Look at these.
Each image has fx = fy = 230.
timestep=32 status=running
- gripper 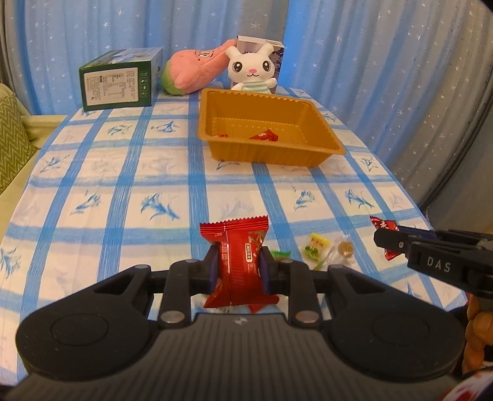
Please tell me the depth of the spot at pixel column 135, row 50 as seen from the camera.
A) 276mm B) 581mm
B
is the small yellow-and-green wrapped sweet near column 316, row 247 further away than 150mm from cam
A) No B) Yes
B
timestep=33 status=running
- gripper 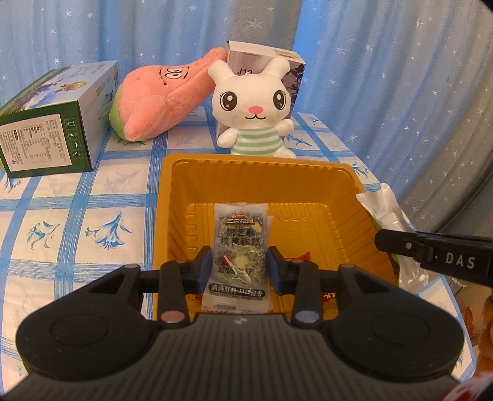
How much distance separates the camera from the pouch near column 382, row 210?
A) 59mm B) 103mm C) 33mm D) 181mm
D
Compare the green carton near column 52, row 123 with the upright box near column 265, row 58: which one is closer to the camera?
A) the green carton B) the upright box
A
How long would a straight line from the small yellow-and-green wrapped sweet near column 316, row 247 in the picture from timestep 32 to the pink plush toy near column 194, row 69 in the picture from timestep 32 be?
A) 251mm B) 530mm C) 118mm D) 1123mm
B
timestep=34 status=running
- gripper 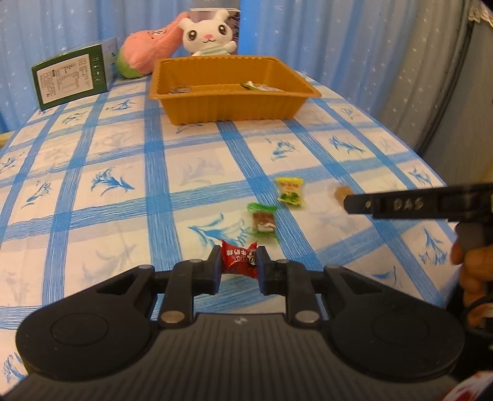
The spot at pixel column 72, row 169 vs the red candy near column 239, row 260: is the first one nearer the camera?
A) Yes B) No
B
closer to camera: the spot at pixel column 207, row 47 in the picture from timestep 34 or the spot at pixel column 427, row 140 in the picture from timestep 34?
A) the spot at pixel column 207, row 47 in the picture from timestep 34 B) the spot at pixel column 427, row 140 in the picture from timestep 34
A
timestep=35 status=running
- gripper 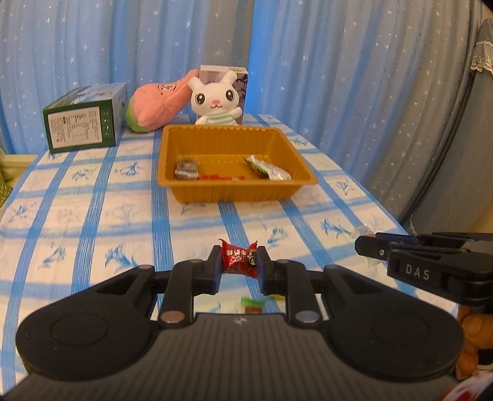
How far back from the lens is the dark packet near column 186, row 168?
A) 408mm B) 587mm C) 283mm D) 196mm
A
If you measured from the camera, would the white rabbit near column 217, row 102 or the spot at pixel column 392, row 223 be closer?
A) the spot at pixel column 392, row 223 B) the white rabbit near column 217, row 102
A
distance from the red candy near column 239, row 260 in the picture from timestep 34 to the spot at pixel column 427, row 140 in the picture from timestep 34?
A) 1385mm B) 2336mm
A
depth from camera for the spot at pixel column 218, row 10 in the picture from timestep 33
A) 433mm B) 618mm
A
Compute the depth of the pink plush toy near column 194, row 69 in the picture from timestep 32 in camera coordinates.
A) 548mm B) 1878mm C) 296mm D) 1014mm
A
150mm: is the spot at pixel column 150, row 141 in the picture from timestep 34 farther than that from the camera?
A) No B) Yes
B
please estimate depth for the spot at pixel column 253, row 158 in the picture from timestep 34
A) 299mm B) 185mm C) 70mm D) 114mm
A
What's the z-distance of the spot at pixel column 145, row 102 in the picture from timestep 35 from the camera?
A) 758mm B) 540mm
B
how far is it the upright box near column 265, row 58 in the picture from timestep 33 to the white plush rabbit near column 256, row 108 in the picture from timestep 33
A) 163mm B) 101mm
B
